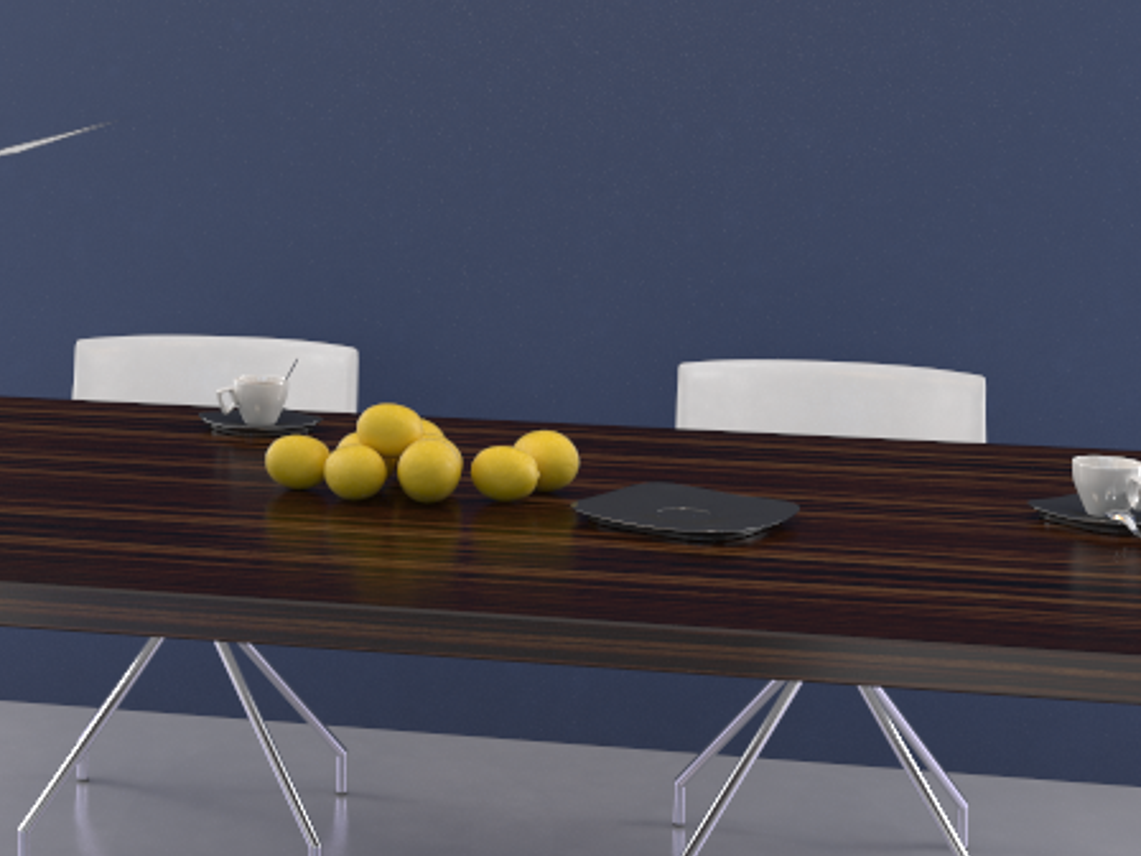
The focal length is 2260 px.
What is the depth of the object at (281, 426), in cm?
325.1
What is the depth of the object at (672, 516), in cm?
267.8
